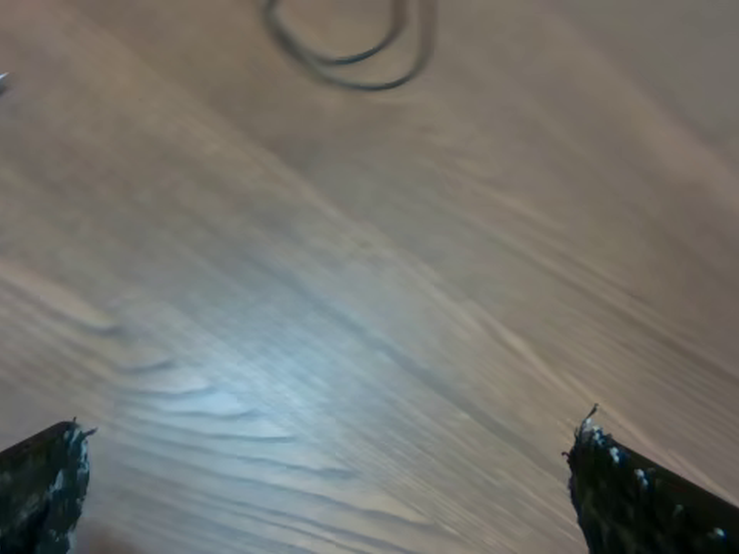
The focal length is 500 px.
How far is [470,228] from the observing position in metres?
0.433

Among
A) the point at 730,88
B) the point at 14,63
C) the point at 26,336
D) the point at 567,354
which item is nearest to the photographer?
the point at 26,336

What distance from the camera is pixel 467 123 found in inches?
18.18

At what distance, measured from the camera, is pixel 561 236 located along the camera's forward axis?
18.73 inches

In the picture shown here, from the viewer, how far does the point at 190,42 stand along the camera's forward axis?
36.5 centimetres

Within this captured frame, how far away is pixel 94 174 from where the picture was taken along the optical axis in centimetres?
31.3

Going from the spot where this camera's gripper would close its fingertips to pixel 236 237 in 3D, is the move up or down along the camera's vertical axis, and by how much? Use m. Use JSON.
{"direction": "up", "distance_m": 0.061}

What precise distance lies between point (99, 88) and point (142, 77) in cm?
3.0

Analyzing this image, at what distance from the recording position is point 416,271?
0.400 meters

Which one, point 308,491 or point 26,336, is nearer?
point 26,336

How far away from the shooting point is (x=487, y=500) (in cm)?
37.8

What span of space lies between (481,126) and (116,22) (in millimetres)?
312

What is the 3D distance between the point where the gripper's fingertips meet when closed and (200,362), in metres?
0.242

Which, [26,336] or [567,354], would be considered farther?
[567,354]

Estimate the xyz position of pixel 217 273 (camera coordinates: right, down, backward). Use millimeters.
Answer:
(-103, -3, -332)

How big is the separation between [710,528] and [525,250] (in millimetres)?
403

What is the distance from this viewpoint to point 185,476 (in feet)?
0.968

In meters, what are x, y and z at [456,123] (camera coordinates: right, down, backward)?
(0.077, -0.138, -0.456)

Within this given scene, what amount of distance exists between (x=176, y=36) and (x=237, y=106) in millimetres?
69

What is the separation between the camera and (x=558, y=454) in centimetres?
41.5

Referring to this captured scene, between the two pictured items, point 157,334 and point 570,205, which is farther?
point 570,205

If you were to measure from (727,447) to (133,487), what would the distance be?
0.532 meters

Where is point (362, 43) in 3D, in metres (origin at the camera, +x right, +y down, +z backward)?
(-0.007, -0.202, -0.434)

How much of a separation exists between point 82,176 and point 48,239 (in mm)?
47

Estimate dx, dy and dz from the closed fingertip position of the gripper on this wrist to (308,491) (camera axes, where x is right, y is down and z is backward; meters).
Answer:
(-0.033, 0.107, -0.229)

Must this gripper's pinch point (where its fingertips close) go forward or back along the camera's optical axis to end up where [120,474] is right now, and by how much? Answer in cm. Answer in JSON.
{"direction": "forward", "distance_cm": 18.6}

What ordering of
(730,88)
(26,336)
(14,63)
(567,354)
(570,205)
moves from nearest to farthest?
(26,336) < (14,63) < (567,354) < (570,205) < (730,88)
